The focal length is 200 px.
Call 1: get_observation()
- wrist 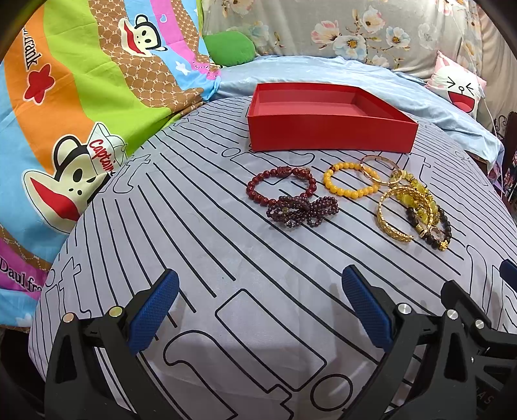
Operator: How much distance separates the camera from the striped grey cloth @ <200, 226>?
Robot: The distance from the camera to the striped grey cloth @ <200, 226> comes out to 174 mm.
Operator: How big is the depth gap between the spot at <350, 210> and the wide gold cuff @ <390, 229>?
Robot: Along the optical axis, the spot at <350, 210> is offset behind the wide gold cuff @ <390, 229> by 26 mm.
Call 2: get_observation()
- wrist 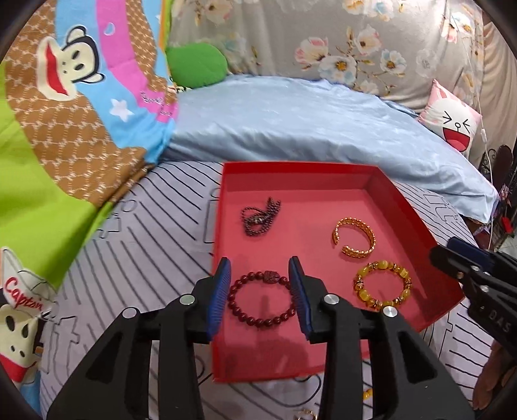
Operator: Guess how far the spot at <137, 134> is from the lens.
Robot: The spot at <137, 134> sits 333 mm from the camera.
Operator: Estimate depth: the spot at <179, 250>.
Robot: As far as I can tell, the spot at <179, 250> is 211 mm from the camera.
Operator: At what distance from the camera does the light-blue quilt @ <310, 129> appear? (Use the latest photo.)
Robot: As far as I can tell, the light-blue quilt @ <310, 129> is 399 mm from the camera.
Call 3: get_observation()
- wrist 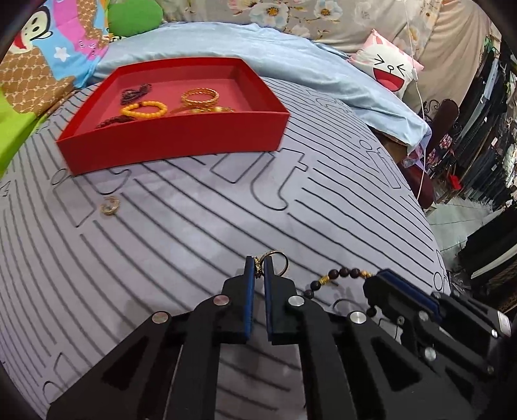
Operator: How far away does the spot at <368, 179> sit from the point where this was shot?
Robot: The camera is separated from the spot at <368, 179> by 231 mm.
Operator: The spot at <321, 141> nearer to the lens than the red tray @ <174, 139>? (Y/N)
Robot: N.
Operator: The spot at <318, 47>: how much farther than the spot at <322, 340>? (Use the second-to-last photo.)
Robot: The difference in camera distance, the spot at <318, 47> minus the spot at <322, 340>, is 689 mm.
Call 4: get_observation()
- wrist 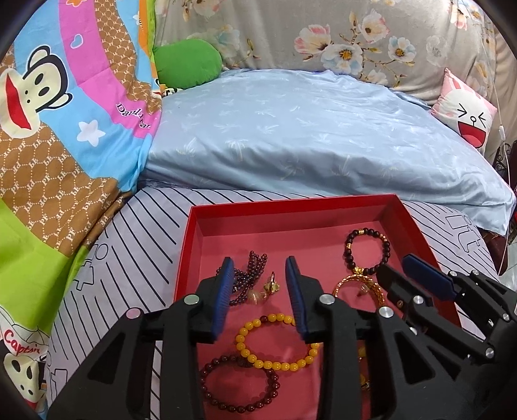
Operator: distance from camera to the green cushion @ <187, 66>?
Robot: The distance from the camera to the green cushion @ <187, 66> comes out to 651 mm.
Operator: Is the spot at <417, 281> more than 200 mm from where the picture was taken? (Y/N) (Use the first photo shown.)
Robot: N.
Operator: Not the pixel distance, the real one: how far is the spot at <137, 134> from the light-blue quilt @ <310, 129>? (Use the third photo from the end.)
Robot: The straight-line distance between the spot at <137, 134> and the light-blue quilt @ <310, 129> is 369 mm.
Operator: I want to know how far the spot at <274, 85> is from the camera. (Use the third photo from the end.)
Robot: The z-distance from the camera to the spot at <274, 85> is 812 mm.
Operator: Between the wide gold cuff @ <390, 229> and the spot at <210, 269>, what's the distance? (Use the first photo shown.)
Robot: The vector from the wide gold cuff @ <390, 229> to the spot at <210, 269> has a length of 153 mm.
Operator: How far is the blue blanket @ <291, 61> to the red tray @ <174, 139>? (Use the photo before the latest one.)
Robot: The actual distance between the blue blanket @ <291, 61> and the red tray @ <174, 139> is close to 467 mm.
